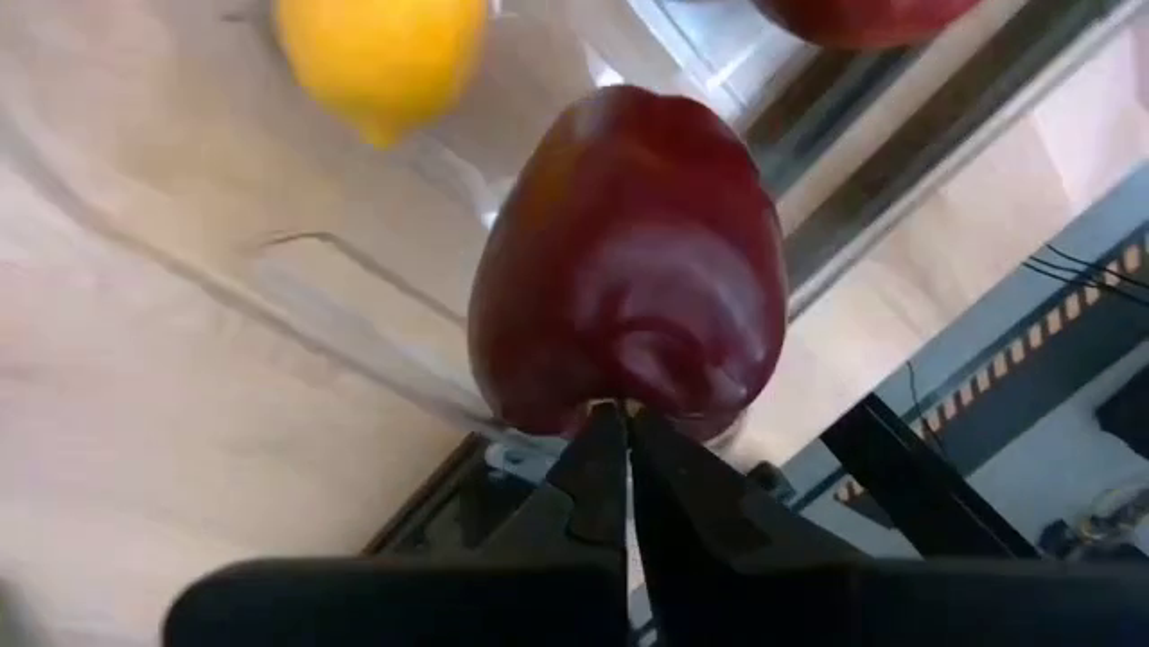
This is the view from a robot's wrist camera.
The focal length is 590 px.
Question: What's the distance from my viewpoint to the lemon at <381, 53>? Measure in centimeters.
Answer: That's 14 cm.

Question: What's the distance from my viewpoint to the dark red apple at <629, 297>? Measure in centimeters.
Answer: That's 11 cm.

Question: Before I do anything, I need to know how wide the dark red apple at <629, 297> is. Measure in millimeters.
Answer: Roughly 64 mm.

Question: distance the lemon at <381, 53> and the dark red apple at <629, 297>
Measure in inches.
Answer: 3 in or so.

